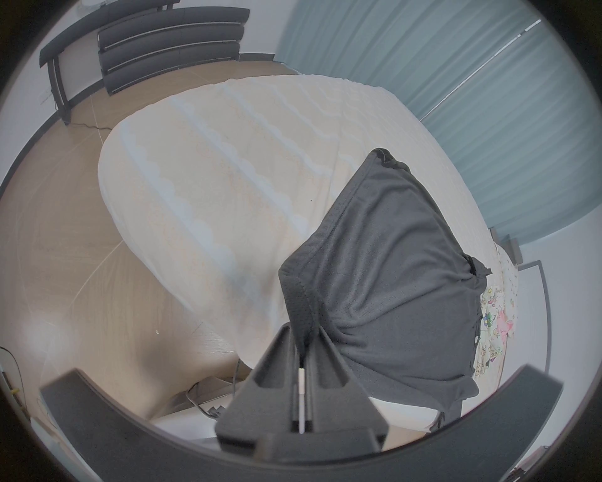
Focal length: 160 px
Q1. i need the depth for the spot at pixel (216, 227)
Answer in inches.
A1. 5.0

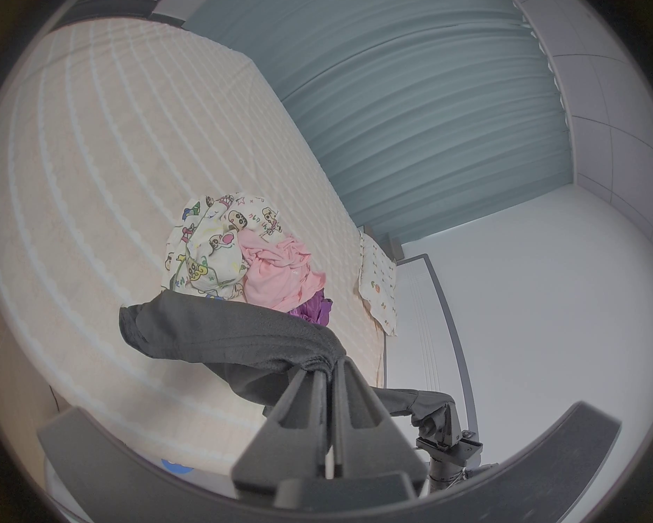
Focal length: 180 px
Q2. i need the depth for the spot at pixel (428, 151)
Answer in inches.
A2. 47.9

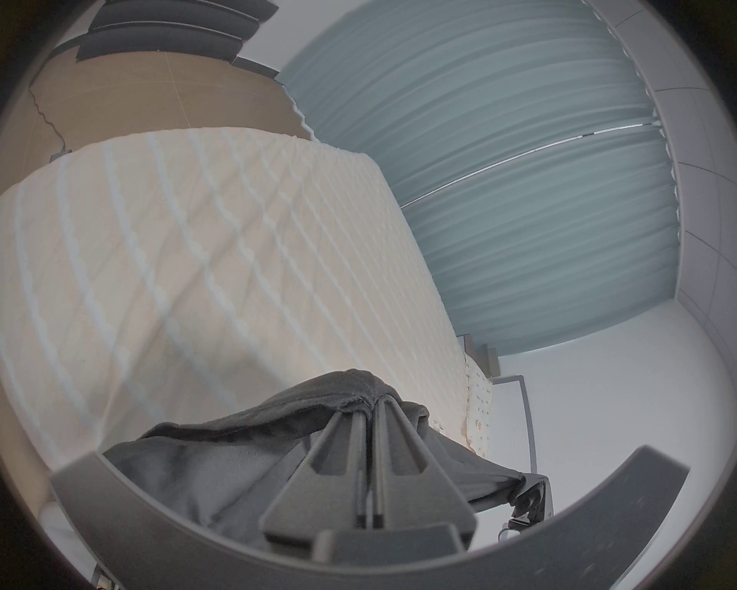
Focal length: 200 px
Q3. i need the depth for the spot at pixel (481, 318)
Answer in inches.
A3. 65.0

